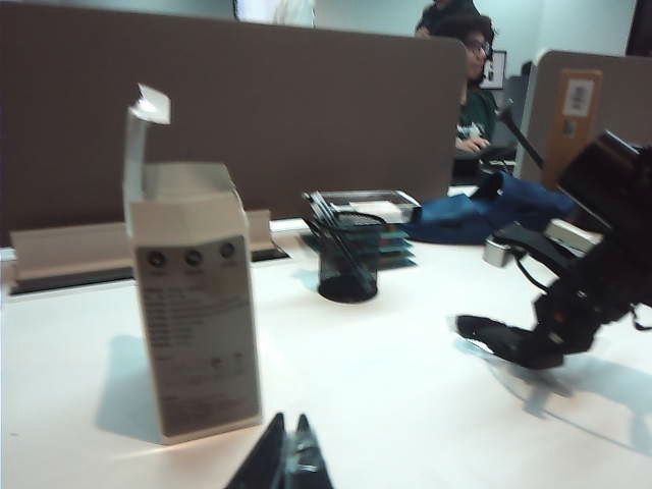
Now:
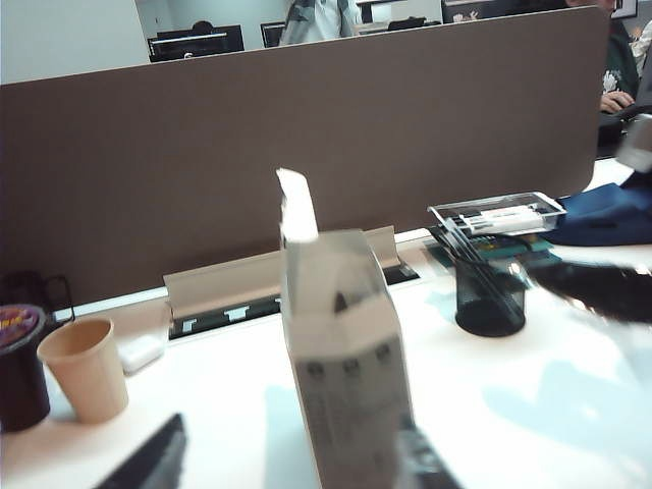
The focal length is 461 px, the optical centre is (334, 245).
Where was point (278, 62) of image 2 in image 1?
[161, 27]
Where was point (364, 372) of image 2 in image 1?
[207, 266]
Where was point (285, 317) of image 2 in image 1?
[129, 199]
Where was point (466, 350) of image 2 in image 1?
[321, 311]
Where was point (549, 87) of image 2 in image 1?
[416, 105]
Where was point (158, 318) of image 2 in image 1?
[0, 276]
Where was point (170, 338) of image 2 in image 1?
[11, 294]
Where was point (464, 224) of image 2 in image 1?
[333, 210]
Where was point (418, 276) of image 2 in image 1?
[288, 256]
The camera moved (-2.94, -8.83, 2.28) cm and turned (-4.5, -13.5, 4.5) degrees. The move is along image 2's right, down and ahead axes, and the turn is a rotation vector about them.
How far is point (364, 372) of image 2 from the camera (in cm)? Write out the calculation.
In image 1: (207, 266)
Lens distortion: small
With the camera's turn undone = (207, 266) rotated by (4.5, 13.5, -4.5) degrees = (319, 235)
Parallax in y = 235 − 372 = -137 px
Pixels from centre = 235 − 245 = -10 px
Depth = (focal length × move down − pixels from centre × move ahead) ÷ parallax = (461 × (-8.83) − (-10) × 2.28) ÷ (-137) = (-4070.63 − (-22.8)) ÷ (-137) = -4047.83 ÷ (-137) = 29.5 cm
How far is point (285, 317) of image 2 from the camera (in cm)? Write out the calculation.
In image 1: (129, 199)
Lens distortion: small
With the camera's turn undone = (129, 199) rotated by (4.5, 13.5, -4.5) degrees = (243, 178)
Parallax in y = 178 − 317 = -139 px
Pixels from centre = 178 − 245 = -67 px
Depth = (focal length × move down − pixels from centre × move ahead) ÷ parallax = (461 × (-8.83) − (-67) × 2.28) ÷ (-139) = (-4070.63 − (-152.76)) ÷ (-139) = -3917.87 ÷ (-139) = 28.2 cm
